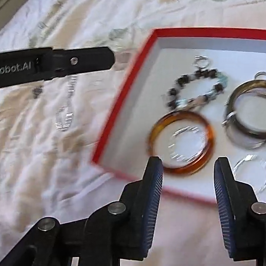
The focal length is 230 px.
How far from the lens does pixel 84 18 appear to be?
0.542m

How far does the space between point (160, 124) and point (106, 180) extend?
0.096m

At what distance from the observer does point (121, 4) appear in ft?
1.645

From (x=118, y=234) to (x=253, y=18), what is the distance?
0.341 meters

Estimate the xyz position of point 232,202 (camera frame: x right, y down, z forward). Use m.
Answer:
(0.037, 0.028, 0.082)

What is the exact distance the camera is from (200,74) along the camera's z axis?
280mm

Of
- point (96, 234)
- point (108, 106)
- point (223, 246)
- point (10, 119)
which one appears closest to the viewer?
point (96, 234)

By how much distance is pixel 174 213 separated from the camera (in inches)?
8.82

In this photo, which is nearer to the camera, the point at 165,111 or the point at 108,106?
the point at 165,111

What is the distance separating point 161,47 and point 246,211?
0.301 m

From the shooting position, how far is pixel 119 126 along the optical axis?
29.1 centimetres

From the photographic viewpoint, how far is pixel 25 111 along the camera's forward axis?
463mm

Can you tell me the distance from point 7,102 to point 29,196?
25.1 centimetres

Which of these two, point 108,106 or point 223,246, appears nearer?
point 223,246

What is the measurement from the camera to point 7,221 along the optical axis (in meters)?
0.321

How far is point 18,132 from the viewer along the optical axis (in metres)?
0.437

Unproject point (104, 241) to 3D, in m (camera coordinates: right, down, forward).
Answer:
(-0.011, 0.035, 0.069)
